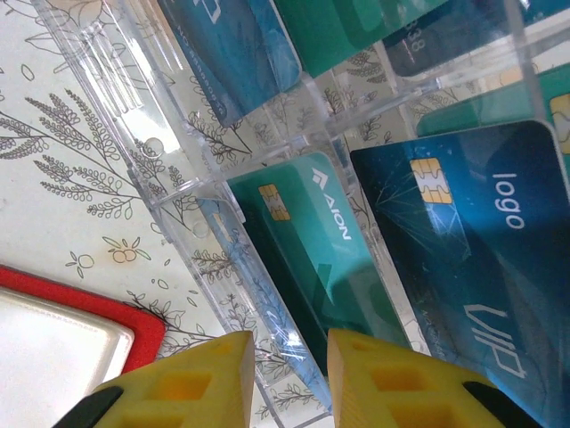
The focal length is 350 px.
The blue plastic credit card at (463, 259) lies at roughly 0.080 m from the camera.
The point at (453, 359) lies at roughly 0.106 m from the camera.
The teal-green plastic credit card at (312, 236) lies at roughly 0.089 m from the camera.
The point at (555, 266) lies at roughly 0.061 m from the camera.
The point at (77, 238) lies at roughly 0.134 m from the camera.
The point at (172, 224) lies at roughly 0.140 m from the camera.
